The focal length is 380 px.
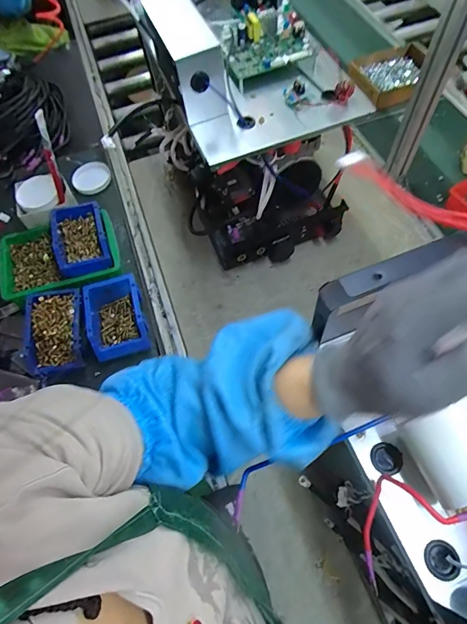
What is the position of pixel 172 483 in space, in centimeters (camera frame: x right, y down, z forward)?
(-5.1, 14.4, 31.5)

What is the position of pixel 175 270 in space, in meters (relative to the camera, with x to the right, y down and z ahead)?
(-0.138, -0.098, 0.888)

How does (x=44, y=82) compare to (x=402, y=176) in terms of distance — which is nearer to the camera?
(x=402, y=176)

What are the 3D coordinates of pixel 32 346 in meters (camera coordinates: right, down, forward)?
(-0.388, 0.068, 0.727)

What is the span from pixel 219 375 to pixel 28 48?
209.2 centimetres

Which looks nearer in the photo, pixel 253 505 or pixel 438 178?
pixel 253 505

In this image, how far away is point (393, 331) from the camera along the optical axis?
211mm

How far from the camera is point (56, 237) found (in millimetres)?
802

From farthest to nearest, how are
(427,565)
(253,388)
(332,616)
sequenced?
(332,616), (427,565), (253,388)

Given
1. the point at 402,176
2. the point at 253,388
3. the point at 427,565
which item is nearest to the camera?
the point at 253,388

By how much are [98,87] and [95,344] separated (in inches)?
45.54

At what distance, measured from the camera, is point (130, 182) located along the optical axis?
1046 millimetres

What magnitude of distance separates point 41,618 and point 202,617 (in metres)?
0.098

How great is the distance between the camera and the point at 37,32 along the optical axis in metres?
1.821

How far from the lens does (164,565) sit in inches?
8.67

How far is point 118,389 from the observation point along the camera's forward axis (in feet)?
1.056

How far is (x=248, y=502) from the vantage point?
0.654 metres

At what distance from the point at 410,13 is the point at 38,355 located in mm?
1884

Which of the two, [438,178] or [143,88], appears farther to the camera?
[143,88]

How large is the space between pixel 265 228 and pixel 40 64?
1003mm

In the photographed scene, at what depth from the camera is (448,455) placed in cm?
30.5

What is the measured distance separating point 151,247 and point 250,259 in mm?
263

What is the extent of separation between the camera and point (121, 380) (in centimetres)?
32.7
